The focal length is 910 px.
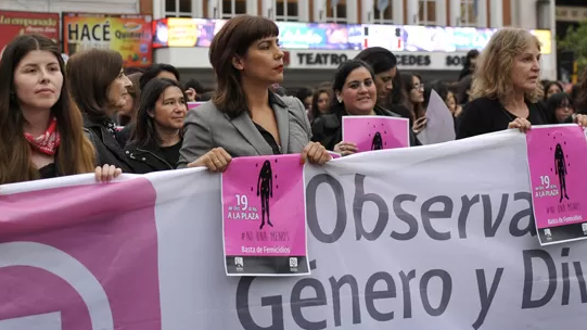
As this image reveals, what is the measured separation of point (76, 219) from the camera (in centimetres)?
351

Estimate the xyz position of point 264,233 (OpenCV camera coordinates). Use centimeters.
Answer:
(-12, 28, 374)

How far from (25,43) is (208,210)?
1.01 m

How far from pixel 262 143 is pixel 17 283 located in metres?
1.22

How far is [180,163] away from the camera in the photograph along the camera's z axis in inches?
160

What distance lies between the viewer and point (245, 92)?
418cm

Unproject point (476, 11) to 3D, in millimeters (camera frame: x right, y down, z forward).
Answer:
(6293, -5272, 31271)

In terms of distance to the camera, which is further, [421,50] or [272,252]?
[421,50]

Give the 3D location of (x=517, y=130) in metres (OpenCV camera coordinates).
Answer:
(1.08, -0.17, 4.43)

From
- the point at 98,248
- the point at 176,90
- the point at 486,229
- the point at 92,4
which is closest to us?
the point at 98,248

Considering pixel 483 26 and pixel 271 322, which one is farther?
pixel 483 26

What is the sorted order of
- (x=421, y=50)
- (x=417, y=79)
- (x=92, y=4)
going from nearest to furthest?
(x=417, y=79) < (x=92, y=4) < (x=421, y=50)

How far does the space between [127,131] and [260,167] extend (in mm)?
3015

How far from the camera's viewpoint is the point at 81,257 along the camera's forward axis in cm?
351

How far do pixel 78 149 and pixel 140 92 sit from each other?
279 centimetres

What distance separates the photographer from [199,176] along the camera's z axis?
3.73m

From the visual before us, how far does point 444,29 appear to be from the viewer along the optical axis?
29216mm

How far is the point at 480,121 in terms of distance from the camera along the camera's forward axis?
4.85 metres

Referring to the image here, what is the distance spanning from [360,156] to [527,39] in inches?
56.9

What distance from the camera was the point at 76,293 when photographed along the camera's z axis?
11.4 ft

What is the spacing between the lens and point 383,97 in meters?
6.38

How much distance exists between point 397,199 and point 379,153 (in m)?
0.22
